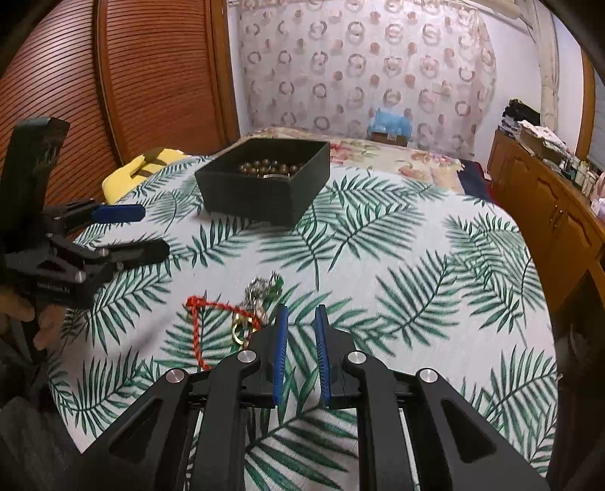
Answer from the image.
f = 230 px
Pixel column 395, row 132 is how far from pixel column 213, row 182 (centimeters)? 190.9
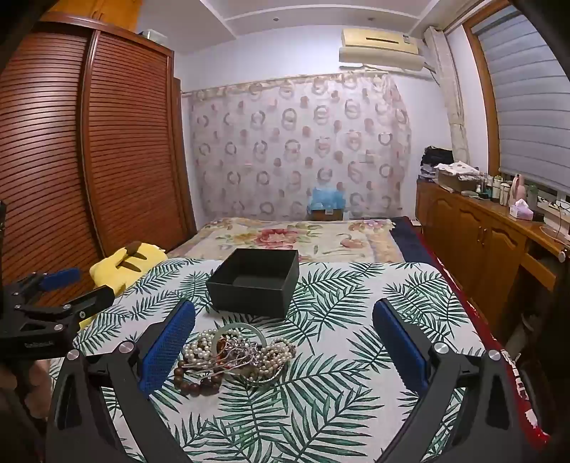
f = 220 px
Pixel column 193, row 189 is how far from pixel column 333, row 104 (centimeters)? 178.1
